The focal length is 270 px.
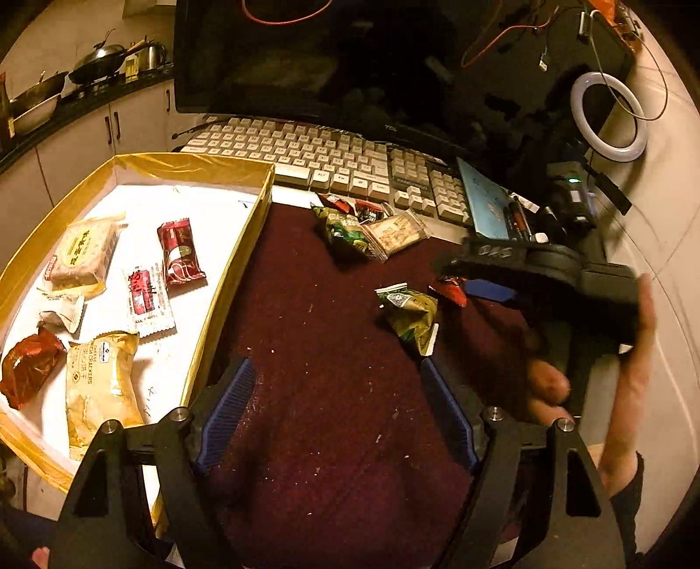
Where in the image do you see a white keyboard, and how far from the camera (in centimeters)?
[323,158], 32.0 centimeters

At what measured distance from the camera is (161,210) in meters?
0.235

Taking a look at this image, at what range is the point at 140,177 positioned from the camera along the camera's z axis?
25.0 cm

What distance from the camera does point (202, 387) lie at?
12.8cm

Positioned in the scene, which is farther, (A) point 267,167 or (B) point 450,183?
(B) point 450,183

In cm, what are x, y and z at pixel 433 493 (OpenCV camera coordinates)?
(6.3, 13.7, 13.1)

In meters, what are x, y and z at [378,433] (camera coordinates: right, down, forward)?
(0.026, 0.095, 0.155)

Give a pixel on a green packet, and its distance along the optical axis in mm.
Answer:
(411, 312), 194 mm

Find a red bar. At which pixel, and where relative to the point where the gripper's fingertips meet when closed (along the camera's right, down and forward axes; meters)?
(179, 251), offset (-0.130, -0.064, 0.062)

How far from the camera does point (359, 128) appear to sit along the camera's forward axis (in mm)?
365

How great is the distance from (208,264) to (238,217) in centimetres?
6.8

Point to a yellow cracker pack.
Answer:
[83,255]

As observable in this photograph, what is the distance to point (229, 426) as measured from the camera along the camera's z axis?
0.270 feet

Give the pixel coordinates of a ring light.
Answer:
(608, 117)

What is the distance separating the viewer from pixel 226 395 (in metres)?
0.084

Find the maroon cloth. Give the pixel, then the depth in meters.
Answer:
(332, 358), 0.185 meters

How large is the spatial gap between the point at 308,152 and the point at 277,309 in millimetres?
227

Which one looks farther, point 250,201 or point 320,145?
point 320,145

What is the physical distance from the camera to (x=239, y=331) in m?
0.181

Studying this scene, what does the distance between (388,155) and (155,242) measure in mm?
333

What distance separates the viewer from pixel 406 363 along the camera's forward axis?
19.4cm

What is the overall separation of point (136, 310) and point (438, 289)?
0.250 meters

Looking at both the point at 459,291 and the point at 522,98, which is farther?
the point at 522,98
